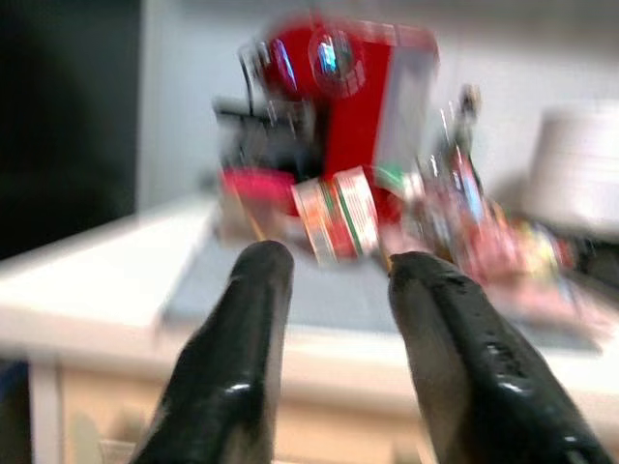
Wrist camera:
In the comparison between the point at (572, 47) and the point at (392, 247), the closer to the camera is the point at (392, 247).
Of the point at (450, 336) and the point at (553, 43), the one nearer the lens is the point at (450, 336).
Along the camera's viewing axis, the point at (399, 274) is 3.7 in out.
